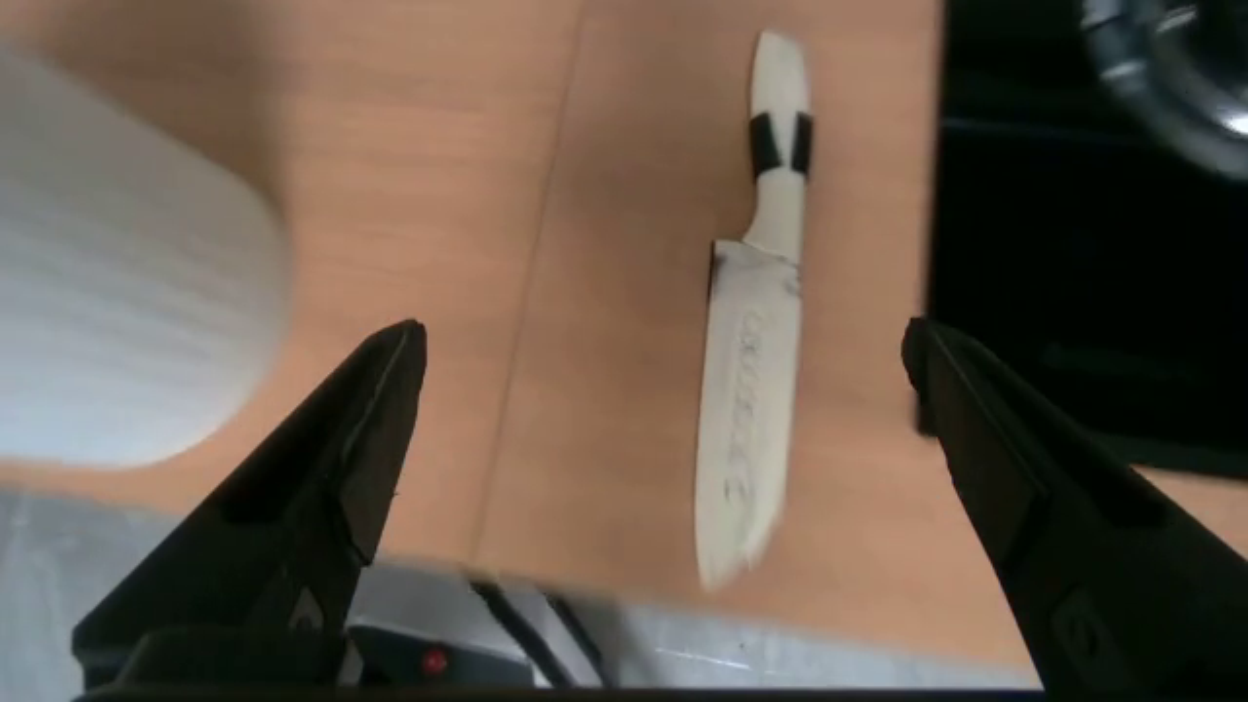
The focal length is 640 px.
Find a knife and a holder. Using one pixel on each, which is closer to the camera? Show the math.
Knife: at (751, 390), depth ≈ 31.2 cm
Holder: at (117, 293), depth ≈ 24.9 cm
Compare the depths: 24.9 < 31.2
Answer: holder
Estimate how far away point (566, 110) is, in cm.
37.6
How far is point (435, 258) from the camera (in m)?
0.357
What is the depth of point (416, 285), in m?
0.354
